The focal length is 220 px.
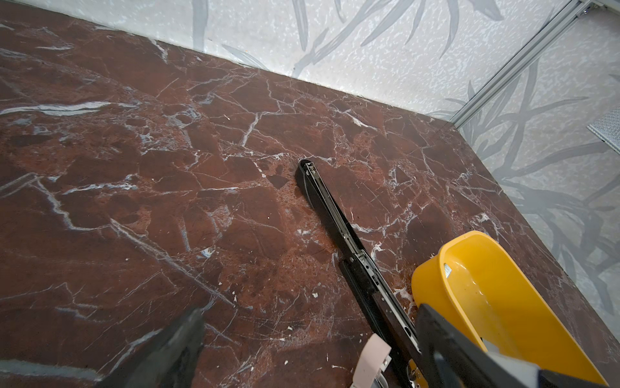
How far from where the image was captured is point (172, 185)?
248 mm

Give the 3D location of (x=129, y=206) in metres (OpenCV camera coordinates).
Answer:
(-0.181, 0.012, 0.220)

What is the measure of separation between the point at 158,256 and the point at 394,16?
59.2 cm

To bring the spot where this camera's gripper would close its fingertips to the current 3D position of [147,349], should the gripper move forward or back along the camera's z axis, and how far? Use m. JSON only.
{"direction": "back", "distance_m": 0.024}

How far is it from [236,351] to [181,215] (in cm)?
13.8

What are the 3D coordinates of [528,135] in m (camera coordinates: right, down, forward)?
(0.618, -0.150, 0.613)

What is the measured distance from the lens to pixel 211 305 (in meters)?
0.202

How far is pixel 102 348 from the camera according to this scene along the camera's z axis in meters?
0.162

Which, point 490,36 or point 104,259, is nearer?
point 104,259

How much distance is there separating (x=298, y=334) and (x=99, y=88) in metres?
0.369

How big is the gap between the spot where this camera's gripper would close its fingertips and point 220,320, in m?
0.144

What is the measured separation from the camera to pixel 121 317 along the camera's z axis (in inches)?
6.87

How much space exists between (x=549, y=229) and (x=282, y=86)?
752mm

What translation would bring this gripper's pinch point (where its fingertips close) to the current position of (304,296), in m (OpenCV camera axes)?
(-0.004, 0.055, 0.146)

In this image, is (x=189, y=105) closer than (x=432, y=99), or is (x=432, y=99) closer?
(x=189, y=105)

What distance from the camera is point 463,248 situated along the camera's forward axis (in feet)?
1.084

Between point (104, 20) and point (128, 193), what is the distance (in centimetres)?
32.0

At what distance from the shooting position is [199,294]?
0.203 m

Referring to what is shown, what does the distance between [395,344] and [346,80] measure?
1.750 ft

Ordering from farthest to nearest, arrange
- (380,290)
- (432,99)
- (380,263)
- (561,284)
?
(432,99) → (561,284) → (380,263) → (380,290)

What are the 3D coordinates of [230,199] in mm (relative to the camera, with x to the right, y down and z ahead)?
(-97, 7, 266)

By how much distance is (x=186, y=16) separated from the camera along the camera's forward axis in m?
0.390

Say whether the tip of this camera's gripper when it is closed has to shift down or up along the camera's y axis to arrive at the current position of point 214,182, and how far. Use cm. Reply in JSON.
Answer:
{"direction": "up", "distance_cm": 6.3}

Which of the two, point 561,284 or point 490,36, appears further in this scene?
point 490,36

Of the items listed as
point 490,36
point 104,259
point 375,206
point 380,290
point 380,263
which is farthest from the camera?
point 490,36

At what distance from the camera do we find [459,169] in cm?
56.1

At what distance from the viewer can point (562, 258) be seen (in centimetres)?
54.6
